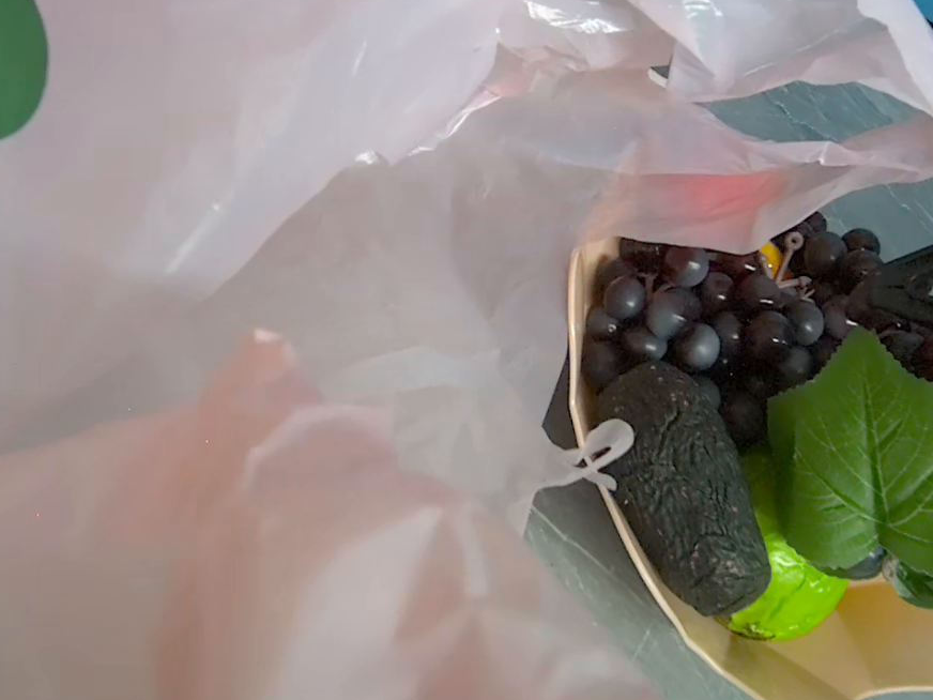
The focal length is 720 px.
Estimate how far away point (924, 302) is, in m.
0.30
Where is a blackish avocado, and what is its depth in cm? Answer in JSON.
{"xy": [687, 505], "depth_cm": 25.9}
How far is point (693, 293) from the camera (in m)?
0.31
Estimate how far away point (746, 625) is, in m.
0.29
